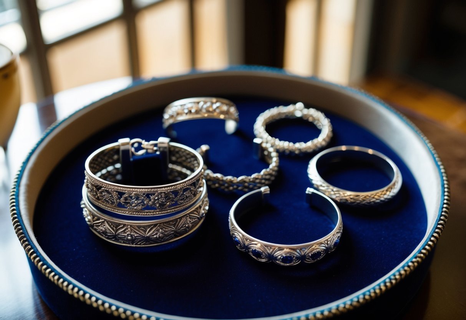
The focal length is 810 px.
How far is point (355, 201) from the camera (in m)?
0.482
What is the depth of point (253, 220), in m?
0.478
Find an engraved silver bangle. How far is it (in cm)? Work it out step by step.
Pixel: (144, 227)
Edge pixels: (89, 227), (203, 220)
Size in the image = sqrt((203 - 89)^2 + (227 - 220)^2) = 114 px
Real size: about 6.3 cm
Depth = focal length * real size / size in the image = 810 * 6.3 / 114 = 44.8 cm
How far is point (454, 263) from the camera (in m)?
0.458
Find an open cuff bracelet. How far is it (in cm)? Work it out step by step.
Pixel: (144, 195)
Edge pixels: (85, 179), (201, 177)
Size in the image = sqrt((201 - 85)^2 + (179 - 177)^2) = 116 px
Real size: about 6.5 cm
Depth = focal length * real size / size in the image = 810 * 6.5 / 116 = 45.4 cm
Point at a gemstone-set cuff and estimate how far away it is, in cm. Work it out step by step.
Pixel: (279, 249)
Edge pixels: (230, 228), (341, 234)
Size in the image = sqrt((341 - 230)^2 + (234 - 228)^2) = 111 px
Real size: about 6.1 cm
Depth = focal length * real size / size in the image = 810 * 6.1 / 111 = 44.5 cm
